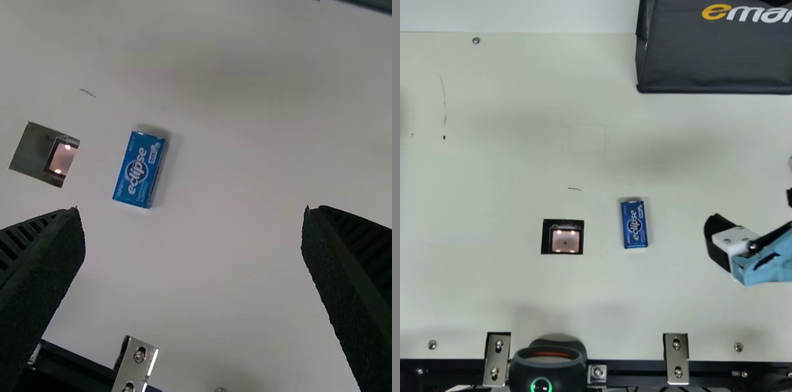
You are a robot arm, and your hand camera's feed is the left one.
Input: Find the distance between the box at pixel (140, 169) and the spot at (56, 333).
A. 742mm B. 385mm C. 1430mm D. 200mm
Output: D. 200mm
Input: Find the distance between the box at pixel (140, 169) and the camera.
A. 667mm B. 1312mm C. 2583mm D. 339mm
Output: D. 339mm
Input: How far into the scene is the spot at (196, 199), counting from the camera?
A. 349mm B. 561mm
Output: A. 349mm
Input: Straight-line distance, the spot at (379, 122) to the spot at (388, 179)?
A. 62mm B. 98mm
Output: A. 62mm
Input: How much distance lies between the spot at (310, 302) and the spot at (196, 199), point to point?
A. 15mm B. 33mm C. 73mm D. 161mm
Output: D. 161mm
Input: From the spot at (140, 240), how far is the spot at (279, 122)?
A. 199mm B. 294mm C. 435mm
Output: A. 199mm
